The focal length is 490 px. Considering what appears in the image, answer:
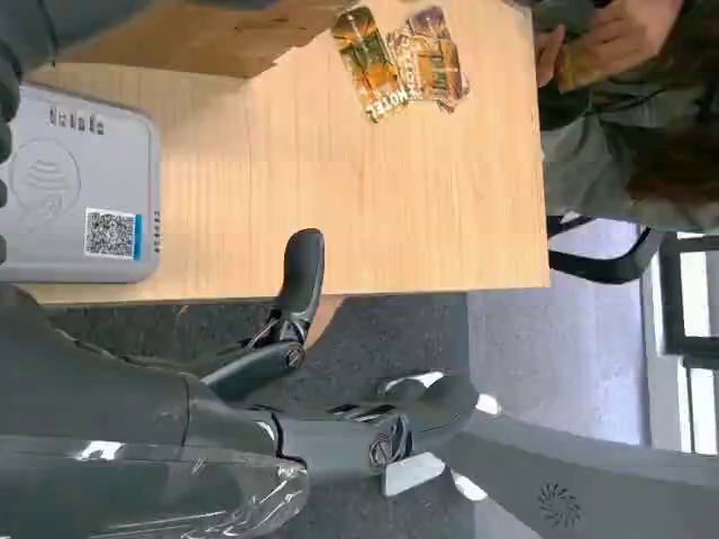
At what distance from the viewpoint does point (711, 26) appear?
22.81 inches

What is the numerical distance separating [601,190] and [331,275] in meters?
0.582

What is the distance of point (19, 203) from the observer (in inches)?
7.58

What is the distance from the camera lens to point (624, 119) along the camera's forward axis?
69.3 centimetres

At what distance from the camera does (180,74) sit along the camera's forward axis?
0.875ft

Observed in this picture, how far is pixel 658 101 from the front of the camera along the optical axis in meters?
0.654

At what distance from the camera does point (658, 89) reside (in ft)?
2.104

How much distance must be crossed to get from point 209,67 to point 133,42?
53mm

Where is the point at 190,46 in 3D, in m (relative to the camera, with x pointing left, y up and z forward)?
(0.084, 0.111, 0.238)

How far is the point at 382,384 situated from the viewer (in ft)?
4.174

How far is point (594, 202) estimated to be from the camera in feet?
2.548

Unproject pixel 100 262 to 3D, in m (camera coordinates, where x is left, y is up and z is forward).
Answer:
(0.118, 0.003, 0.215)

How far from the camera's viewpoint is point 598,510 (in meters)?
0.957

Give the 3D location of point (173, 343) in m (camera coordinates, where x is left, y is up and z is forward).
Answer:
(0.381, -0.151, 0.976)
